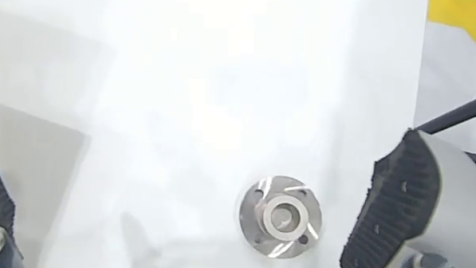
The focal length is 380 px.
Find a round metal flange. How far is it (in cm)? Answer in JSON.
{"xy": [278, 211], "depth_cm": 26.1}
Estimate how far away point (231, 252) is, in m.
0.272
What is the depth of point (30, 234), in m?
0.282
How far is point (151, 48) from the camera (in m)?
0.304
